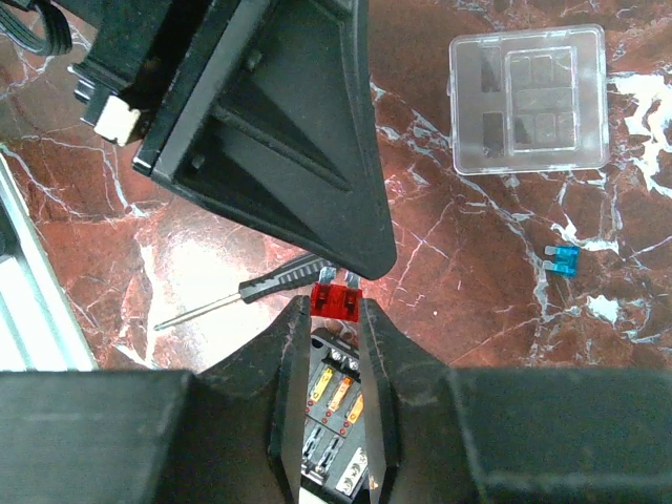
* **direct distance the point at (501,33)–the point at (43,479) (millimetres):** 288
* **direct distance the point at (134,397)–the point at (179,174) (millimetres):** 81
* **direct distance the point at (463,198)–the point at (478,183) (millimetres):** 14
